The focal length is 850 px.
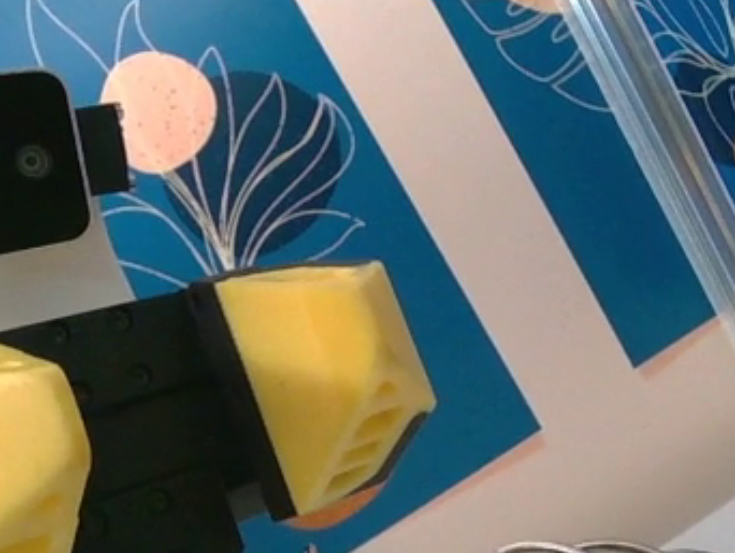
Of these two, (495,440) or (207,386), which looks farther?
(495,440)

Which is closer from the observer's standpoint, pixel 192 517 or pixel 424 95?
pixel 192 517

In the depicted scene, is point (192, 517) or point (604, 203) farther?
point (604, 203)

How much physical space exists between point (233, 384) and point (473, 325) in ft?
2.012

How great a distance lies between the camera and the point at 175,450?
0.652 feet

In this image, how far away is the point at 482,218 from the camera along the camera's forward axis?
2.622 ft

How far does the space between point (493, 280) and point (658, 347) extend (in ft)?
0.593

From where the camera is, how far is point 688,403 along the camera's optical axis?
845 millimetres

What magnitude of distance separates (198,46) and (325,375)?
0.636 meters

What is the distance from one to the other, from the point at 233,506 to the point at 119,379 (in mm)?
44

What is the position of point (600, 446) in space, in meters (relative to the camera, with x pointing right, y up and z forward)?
(0.225, -0.166, 0.826)

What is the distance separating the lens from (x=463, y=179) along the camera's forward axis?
2.609ft

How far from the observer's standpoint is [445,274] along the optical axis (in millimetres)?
793

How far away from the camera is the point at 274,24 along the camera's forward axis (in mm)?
758

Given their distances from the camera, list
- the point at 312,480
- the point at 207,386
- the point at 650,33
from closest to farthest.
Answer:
the point at 312,480, the point at 207,386, the point at 650,33

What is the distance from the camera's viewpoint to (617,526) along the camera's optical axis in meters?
0.829

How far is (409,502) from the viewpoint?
2.585 ft

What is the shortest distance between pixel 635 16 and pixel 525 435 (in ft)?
1.282

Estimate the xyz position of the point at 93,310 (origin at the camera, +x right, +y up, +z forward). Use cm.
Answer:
(-6.6, -0.8, 19.8)

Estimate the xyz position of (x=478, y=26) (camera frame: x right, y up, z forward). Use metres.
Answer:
(0.098, 0.224, 0.795)

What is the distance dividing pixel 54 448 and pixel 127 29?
2.236ft

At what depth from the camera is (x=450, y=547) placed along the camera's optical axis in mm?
794

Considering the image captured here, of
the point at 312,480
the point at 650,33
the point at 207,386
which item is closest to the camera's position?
the point at 312,480
